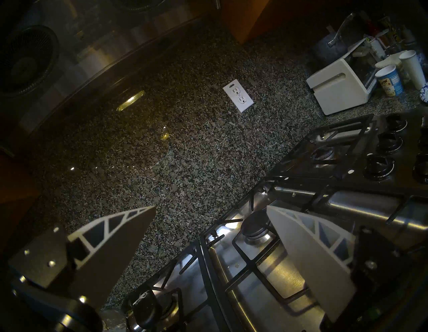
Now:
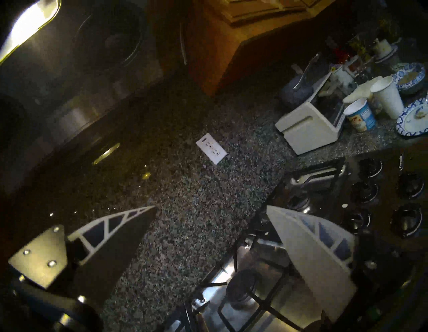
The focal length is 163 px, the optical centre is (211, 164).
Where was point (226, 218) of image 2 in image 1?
[246, 166]
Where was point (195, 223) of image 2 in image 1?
[216, 167]
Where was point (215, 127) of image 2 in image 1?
[244, 75]
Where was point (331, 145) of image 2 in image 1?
[360, 107]
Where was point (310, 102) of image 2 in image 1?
[344, 59]
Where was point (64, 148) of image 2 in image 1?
[93, 83]
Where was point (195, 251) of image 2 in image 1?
[213, 192]
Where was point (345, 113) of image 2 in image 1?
[376, 76]
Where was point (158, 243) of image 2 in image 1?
[179, 180]
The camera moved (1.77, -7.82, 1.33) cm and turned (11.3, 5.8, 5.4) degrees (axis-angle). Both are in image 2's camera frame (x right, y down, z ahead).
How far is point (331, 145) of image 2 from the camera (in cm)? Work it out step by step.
In image 1: (360, 107)
Lens distortion: too large to triangulate
Depth ≈ 56.5 cm
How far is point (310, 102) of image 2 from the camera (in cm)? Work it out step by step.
In image 1: (344, 59)
Lens distortion: too large to triangulate
Depth ≈ 54.9 cm
